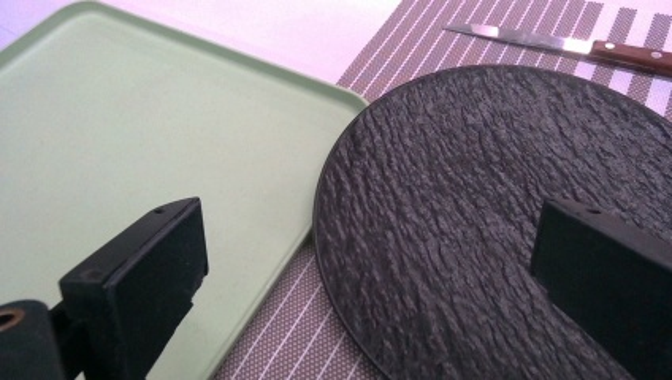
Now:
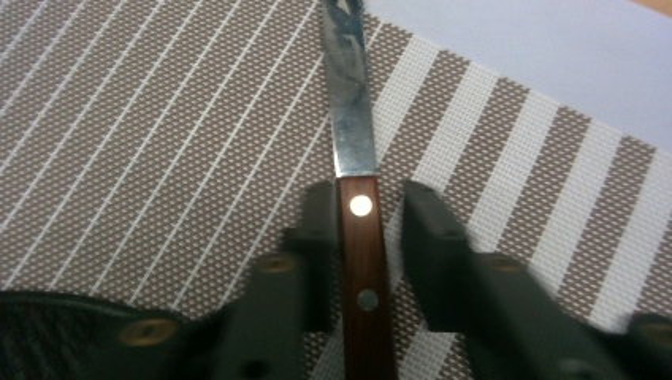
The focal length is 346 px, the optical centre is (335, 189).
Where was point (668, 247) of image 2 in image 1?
out of view
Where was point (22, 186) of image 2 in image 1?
[435, 63]
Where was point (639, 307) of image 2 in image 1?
out of view
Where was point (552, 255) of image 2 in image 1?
out of view
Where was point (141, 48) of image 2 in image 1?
[475, 18]
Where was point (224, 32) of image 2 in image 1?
[511, 11]
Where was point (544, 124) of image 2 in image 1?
out of view
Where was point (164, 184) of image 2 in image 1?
[501, 58]
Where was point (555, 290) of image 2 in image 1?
out of view
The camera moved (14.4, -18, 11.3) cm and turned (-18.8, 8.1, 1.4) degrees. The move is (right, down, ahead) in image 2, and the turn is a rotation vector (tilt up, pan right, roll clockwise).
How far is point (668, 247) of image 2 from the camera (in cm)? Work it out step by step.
In image 1: out of view, so can't triangulate
Depth by eye ~ 10.9 cm
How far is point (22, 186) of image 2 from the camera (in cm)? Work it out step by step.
In image 1: (435, 63)
Lens distortion: small
Corrected for the turn = (435, 63) rotated by (18.8, -8.1, -1.4) degrees = (393, -84)
Parallax in x = 393 - 22 = 371 px
Pixels from centre = 393 - 335 = 58 px
Depth = (focal length * move right - pixels from centre * move ahead) / parallax = (346 * 14.4 - 58 * 11.3) / 371 = (4982.4 - 655.4) / 371 = 4327 / 371 = 11.7 cm
